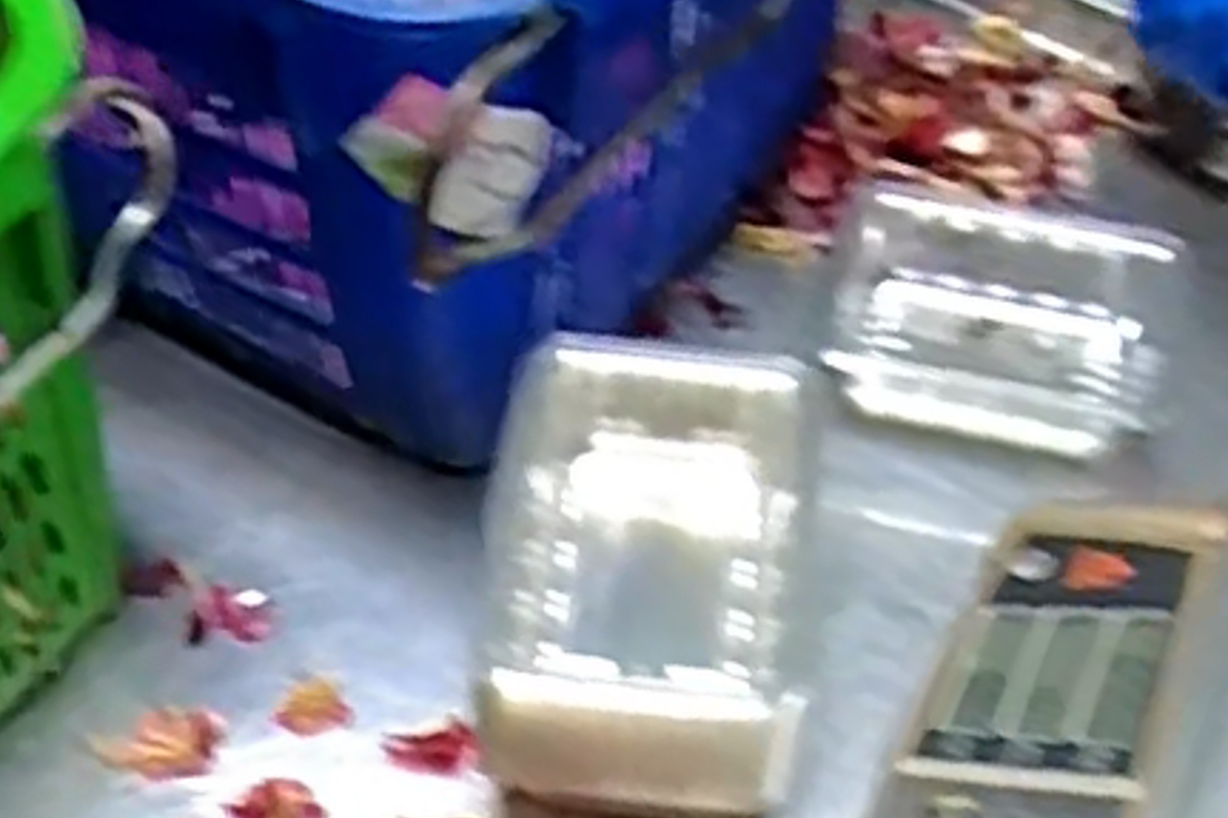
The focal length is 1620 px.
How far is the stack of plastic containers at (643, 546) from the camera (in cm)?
68.5
